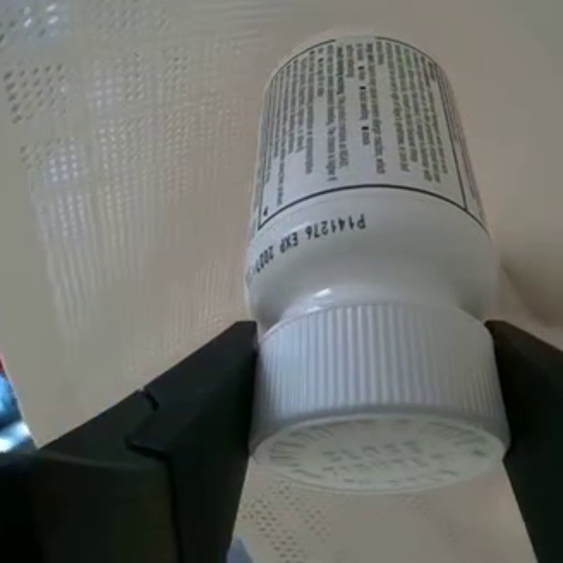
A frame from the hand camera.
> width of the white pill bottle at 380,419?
1.8 in
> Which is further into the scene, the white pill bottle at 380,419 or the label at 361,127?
The label
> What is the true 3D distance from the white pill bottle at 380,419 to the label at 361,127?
2.2 in
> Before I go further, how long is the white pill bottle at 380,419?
3.6 in
